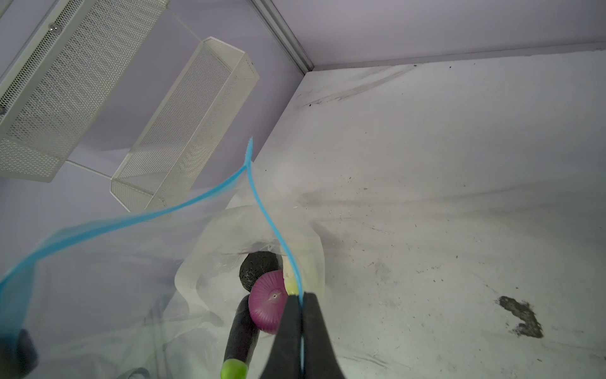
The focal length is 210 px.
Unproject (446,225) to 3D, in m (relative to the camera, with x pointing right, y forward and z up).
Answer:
(0.170, 0.245, -0.046)

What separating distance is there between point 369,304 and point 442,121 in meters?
0.251

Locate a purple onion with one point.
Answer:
(267, 303)

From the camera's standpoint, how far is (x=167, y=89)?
43.9 cm

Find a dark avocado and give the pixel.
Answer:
(257, 268)

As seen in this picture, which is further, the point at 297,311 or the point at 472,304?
the point at 472,304

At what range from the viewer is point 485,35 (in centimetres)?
29.9

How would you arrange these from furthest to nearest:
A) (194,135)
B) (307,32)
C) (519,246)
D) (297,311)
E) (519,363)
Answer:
1. (307,32)
2. (194,135)
3. (519,246)
4. (519,363)
5. (297,311)

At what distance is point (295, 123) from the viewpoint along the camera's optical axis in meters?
0.521

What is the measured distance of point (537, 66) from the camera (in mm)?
254

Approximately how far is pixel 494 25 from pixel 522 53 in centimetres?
5.0

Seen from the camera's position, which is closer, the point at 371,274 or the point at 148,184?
the point at 371,274

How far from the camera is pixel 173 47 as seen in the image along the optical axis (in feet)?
1.397

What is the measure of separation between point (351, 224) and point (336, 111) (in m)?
0.235

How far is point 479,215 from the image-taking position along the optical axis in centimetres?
23.0

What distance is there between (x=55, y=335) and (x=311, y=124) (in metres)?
0.670

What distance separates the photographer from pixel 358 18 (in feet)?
1.311

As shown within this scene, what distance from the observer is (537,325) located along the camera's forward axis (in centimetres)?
17.7

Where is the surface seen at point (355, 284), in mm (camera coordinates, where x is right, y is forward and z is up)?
(74, 279, -124)
